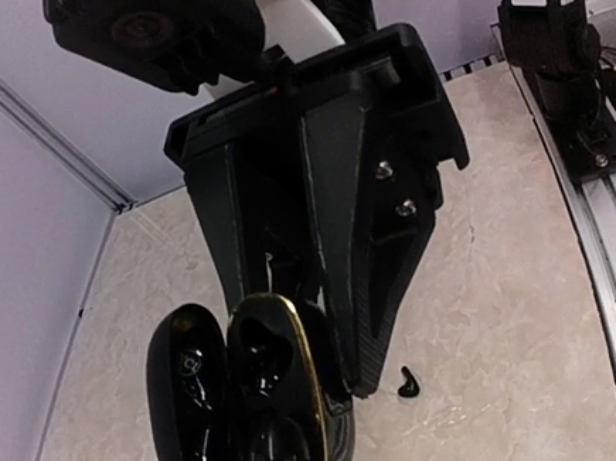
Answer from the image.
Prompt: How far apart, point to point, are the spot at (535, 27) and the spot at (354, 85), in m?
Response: 0.34 m

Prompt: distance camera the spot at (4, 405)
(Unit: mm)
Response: 607 mm

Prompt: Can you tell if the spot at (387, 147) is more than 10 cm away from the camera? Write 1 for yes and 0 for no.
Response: 1

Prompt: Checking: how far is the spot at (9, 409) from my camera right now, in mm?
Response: 610 mm

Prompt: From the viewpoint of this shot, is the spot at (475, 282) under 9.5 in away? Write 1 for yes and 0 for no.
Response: 0

